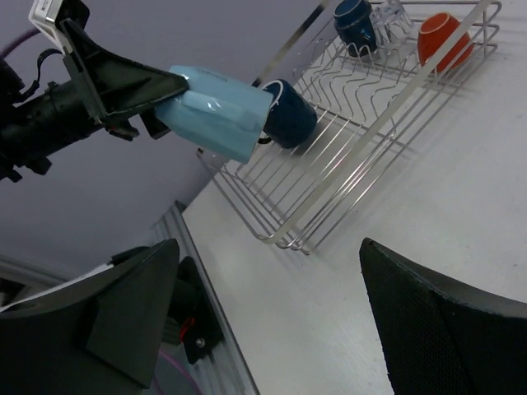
- Estimate how far the light blue mug at <220, 114> sits to the left or right of the gripper tips.
- 4.8 centimetres left
- How far forward of the tool tip is the blue cup at <291, 119>, along the tool axis?
- 35.1 centimetres
- L/R offset to the blue cup at <291, 119> from the tips?
- 3.6 centimetres right
- gap between jaw tips and the orange-red mug at <436, 29>?
- 40.3 centimetres
- If I'm looking through this camera, how far away is the light blue mug at <220, 114>?
- 31.6 centimetres
